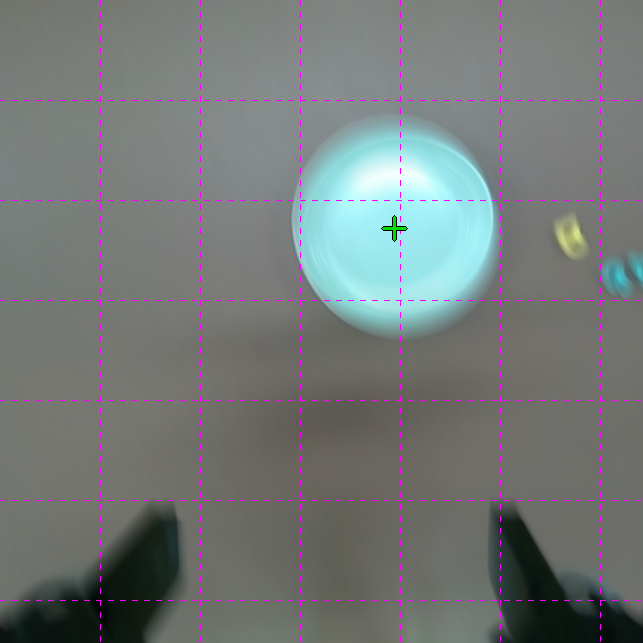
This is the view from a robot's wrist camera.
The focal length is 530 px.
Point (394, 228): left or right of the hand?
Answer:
right
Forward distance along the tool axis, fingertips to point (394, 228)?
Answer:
15.1in
